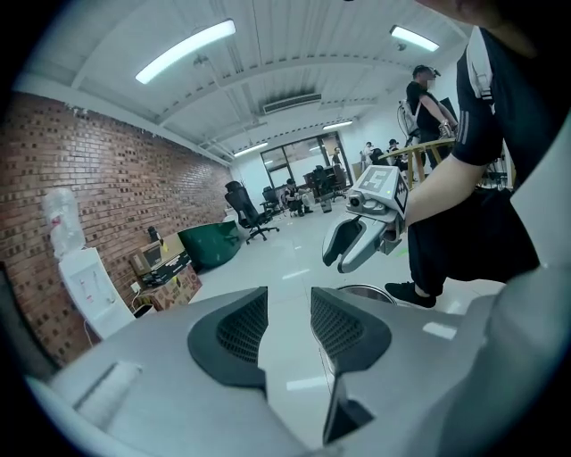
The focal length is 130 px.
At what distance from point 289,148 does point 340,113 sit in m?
2.224

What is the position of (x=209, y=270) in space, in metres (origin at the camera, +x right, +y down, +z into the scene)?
(-1.184, 0.688, 1.792)

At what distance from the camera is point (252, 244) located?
241.0cm

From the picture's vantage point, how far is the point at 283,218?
382.4cm

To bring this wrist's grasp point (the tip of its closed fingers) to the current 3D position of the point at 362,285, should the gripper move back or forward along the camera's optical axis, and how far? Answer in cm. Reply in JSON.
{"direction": "forward", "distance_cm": 29.3}

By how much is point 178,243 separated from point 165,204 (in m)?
0.816

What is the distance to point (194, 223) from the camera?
7.178 feet

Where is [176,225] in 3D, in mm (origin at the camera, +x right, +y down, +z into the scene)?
(-1726, 19, 1726)

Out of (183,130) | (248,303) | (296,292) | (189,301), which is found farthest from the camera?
(183,130)

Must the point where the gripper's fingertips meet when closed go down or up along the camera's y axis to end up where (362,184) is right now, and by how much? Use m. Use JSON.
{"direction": "up", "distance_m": 0.128}

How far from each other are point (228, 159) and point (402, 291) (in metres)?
5.676

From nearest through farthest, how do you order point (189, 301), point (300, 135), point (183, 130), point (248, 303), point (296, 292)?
point (248, 303) → point (296, 292) → point (189, 301) → point (183, 130) → point (300, 135)

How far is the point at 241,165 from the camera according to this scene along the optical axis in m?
4.806

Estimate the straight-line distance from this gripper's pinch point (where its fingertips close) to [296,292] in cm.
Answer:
89.6

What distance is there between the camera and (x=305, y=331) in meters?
0.577

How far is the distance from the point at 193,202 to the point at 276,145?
375.2 centimetres

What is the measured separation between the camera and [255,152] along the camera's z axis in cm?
471.3

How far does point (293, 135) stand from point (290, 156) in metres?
0.837

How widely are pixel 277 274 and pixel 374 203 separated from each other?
1.136m

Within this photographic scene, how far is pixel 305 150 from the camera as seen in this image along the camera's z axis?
15.718ft

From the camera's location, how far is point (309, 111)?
314.1 centimetres

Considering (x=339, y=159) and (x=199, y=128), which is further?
(x=339, y=159)

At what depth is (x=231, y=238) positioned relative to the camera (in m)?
2.201

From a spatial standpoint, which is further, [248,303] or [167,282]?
[167,282]

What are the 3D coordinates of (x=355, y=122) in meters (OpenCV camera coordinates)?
(2.704, -4.094, 4.342)

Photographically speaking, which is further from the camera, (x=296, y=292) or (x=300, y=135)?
(x=300, y=135)

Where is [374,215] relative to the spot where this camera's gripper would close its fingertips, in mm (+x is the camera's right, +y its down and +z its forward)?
(136, -68, 94)
